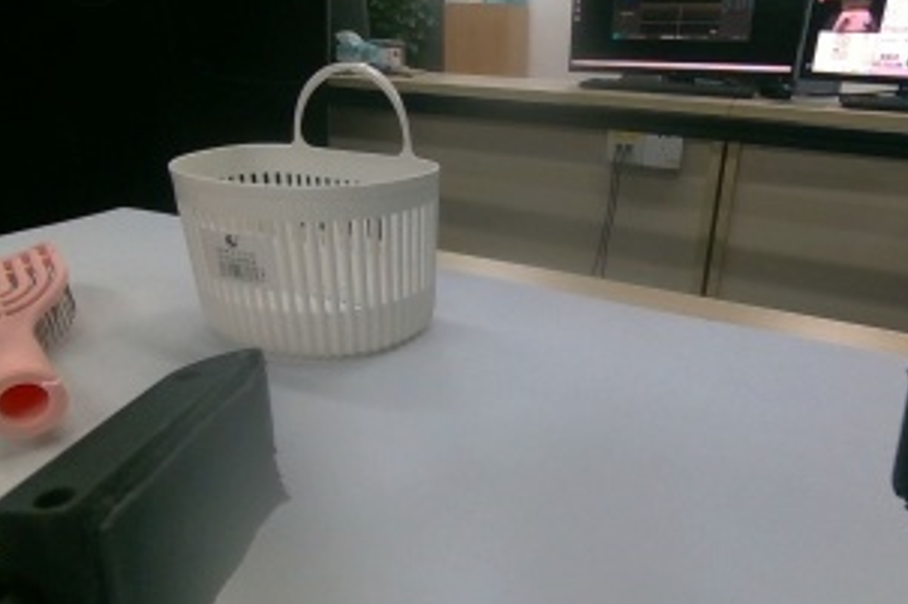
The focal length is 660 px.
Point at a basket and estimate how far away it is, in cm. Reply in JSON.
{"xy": [302, 244], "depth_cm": 33.9}
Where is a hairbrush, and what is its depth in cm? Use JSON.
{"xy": [4, 329], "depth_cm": 33.8}
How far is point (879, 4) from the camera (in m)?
1.502
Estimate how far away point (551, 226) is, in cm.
165.3
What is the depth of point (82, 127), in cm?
127.9
